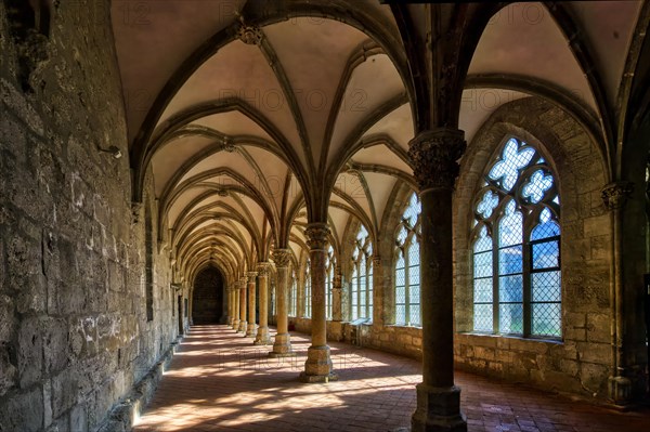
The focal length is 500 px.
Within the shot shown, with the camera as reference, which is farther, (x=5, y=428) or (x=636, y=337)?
(x=636, y=337)

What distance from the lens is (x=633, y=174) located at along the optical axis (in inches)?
283

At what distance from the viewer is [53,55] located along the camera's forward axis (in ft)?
11.2

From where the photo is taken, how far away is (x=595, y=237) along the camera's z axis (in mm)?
7480

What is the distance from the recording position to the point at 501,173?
10.3 meters

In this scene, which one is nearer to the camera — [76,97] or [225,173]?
[76,97]

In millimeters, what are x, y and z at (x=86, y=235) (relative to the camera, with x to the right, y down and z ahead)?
(-2047, 167, 4277)

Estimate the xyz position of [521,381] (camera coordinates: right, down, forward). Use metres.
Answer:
(3.46, 2.92, 8.79)

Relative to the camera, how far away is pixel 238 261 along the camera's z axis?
28156mm

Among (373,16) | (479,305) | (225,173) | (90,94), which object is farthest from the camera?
(225,173)

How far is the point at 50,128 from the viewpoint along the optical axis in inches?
132

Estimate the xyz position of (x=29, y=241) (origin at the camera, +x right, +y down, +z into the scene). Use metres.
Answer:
(-1.71, 0.15, 2.89)

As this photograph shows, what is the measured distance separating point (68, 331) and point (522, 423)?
4993 millimetres

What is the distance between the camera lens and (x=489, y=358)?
384 inches

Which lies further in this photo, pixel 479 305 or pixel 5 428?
pixel 479 305

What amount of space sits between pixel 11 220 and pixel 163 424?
4260 millimetres

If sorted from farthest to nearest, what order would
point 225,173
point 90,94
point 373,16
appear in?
point 225,173
point 373,16
point 90,94

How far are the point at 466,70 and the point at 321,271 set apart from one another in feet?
17.6

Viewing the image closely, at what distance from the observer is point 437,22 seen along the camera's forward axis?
510 cm

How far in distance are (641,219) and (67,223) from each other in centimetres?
743

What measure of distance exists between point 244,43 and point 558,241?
20.3 feet

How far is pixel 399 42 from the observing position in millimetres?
6031

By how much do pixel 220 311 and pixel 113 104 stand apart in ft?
122
